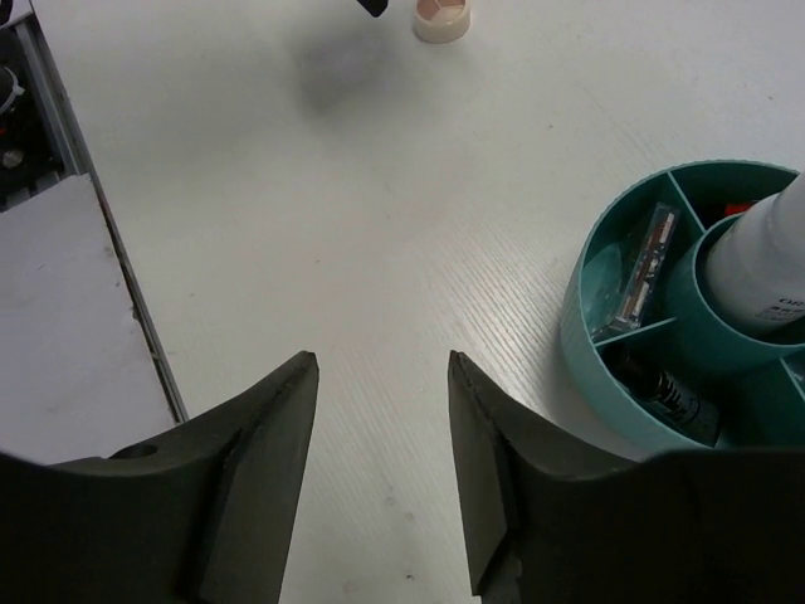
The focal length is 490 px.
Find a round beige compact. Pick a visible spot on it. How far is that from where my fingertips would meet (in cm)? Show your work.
Where the fingertips would meet: pixel (381, 364), depth ≈ 14.9 cm
Round beige compact: pixel (440, 30), depth ≈ 40.8 cm
Forward = object depth - fingertip depth = 40.8 - 14.9 = 25.9 cm
Right of the fingertips ≈ 3.8 cm
Down from the fingertips ≈ -24.9 cm
Total distance = √(forward² + right² + down²) = √(25.9² + 3.8² + (-24.9)²) = 36.1 cm
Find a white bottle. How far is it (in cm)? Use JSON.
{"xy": [756, 263], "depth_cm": 18.0}
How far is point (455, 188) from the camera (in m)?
0.373
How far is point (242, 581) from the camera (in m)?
0.083
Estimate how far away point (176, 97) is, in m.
0.447
